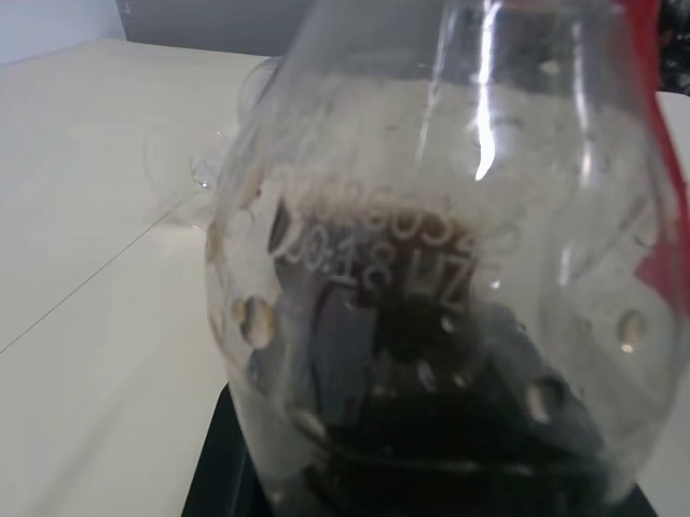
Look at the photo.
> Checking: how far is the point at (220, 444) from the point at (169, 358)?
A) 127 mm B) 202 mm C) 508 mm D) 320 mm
A
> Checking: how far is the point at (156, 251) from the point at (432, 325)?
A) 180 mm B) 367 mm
A
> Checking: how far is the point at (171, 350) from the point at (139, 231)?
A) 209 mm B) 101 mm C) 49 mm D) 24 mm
B
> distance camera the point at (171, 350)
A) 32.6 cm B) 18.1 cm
B
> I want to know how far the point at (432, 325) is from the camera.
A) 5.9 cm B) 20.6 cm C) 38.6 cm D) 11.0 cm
D
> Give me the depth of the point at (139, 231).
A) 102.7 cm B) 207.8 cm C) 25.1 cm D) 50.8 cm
C
